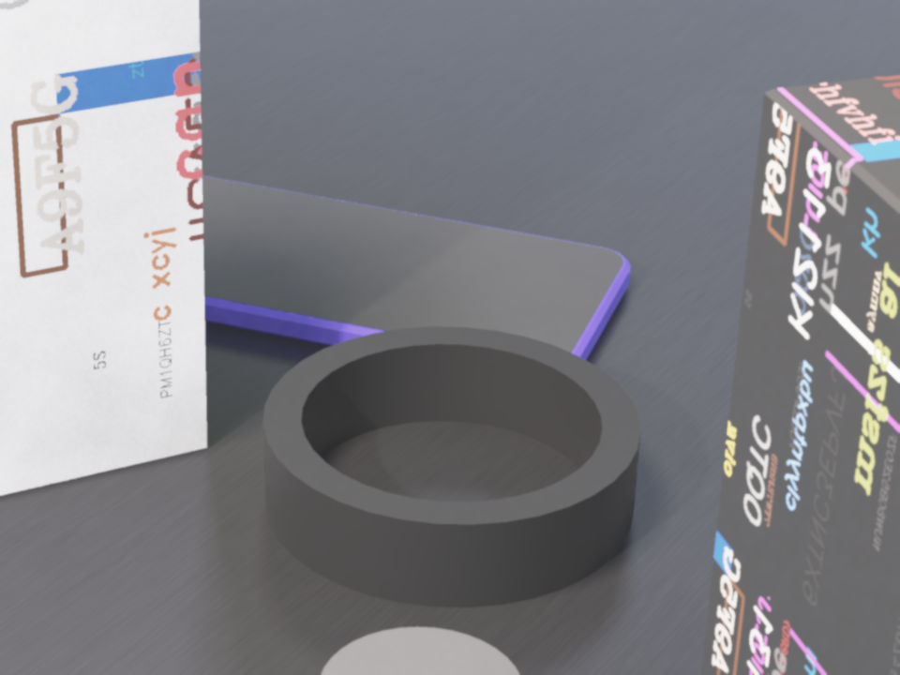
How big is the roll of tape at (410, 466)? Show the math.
True size ≈ 9.2 cm
Endpoints: (263, 466), (637, 466)
Size in pixels = 637 - 263 = 374 px
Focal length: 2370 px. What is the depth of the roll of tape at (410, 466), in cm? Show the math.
Depth = focal length · true size / size in pixels = 2370 · 9.2 / 374 = 58.3 cm
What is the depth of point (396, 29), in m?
0.89
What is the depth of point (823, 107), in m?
0.28
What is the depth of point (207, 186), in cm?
74.6
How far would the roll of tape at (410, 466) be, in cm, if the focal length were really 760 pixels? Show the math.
Depth = focal length · true size / size in pixels = 760 · 9.2 / 374 = 18.7 cm
